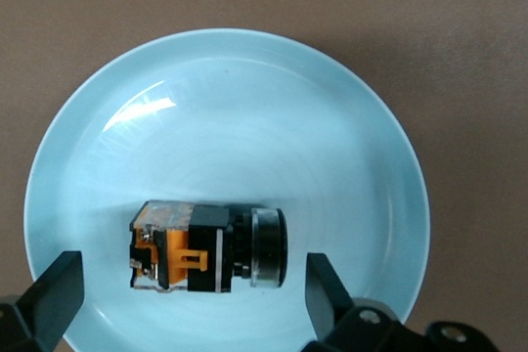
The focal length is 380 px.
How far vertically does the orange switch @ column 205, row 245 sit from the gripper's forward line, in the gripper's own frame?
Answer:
up: 0.015 meters
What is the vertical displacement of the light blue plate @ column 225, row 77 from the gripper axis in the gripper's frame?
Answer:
up: 0.085 meters
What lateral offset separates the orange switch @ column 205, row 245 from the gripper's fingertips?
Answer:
right: 0.005 meters
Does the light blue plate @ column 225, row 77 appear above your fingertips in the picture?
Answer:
yes
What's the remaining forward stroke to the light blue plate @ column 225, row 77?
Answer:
0.018 meters
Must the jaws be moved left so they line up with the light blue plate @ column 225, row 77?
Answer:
no
